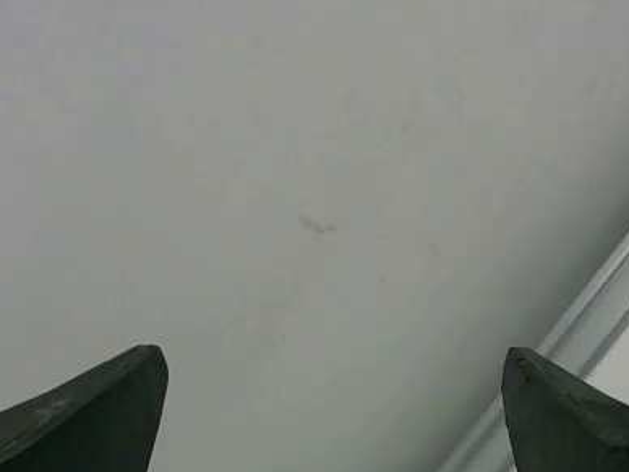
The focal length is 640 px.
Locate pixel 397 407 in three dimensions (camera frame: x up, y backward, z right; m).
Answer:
(-0.127, -0.468, 0.062)

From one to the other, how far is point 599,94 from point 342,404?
27.9 centimetres

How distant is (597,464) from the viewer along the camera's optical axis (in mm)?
89

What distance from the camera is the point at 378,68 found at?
0.36 metres

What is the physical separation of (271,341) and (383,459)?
0.516ft

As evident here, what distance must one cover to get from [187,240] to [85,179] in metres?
0.06

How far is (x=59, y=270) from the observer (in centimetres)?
33.0

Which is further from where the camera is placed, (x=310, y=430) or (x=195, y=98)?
(x=310, y=430)

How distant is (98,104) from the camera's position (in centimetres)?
31.4

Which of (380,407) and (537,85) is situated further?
(380,407)

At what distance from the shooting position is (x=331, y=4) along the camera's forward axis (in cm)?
34.0

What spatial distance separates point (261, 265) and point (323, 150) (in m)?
0.08

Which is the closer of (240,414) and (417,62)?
(417,62)

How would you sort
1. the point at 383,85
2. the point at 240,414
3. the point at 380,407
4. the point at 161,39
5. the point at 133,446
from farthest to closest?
the point at 380,407 → the point at 240,414 → the point at 383,85 → the point at 161,39 → the point at 133,446

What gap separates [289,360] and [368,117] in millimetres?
161

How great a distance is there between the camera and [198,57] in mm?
324

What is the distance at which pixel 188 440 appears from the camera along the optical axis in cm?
39.9

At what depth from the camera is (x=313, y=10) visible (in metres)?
0.34

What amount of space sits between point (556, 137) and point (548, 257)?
95 mm

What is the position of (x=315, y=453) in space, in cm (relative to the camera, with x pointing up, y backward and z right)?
(-15.5, -44.9, 0.0)

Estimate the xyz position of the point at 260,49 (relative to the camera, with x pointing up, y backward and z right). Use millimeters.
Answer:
(95, -334, -28)

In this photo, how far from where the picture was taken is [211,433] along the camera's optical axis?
40.5 centimetres

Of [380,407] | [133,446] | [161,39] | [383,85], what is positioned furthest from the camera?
[380,407]
